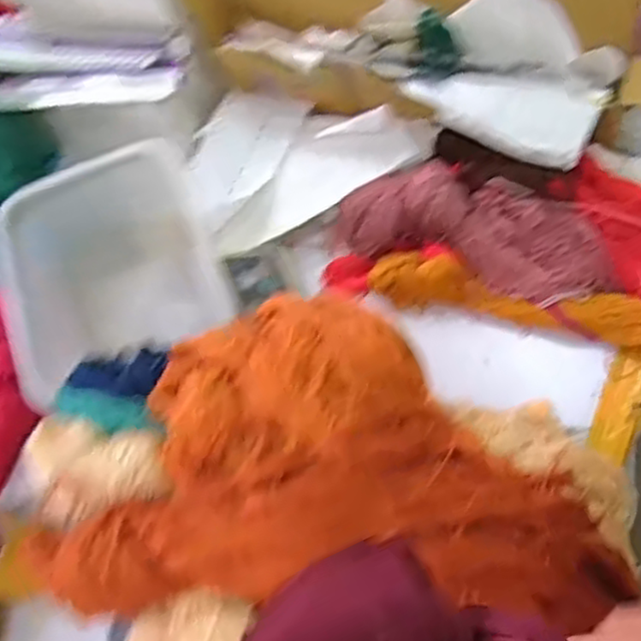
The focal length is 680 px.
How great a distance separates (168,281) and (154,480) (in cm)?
38.8

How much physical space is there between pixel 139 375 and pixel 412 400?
0.782 ft

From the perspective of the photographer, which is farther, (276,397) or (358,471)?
(276,397)

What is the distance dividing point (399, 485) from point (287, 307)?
175 mm

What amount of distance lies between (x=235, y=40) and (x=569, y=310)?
51.4 centimetres

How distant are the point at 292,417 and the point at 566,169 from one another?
18.18 inches

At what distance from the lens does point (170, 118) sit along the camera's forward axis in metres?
0.995

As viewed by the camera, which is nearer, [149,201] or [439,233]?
[439,233]

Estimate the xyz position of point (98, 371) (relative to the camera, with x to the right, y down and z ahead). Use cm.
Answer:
(-17.2, 5.3, 63.7)

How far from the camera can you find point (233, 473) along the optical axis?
1.552 ft

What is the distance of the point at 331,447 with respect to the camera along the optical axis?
1.511ft

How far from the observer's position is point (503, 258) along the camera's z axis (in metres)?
0.765

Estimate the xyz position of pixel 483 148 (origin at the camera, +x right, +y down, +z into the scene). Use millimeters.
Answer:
(189, -184, 806)

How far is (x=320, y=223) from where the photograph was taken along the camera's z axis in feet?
3.118

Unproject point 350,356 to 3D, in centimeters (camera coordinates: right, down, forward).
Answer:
(2.5, 2.9, 51.1)

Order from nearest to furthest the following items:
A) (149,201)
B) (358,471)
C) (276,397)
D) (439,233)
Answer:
(358,471) < (276,397) < (439,233) < (149,201)

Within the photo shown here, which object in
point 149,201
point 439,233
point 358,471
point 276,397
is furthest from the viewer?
point 149,201

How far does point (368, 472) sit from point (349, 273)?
0.485m

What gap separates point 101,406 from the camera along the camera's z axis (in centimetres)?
58.4

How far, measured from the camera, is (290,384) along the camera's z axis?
51.0 cm

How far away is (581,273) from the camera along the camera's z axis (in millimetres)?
750

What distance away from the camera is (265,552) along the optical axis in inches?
17.38

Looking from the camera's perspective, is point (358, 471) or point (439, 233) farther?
point (439, 233)
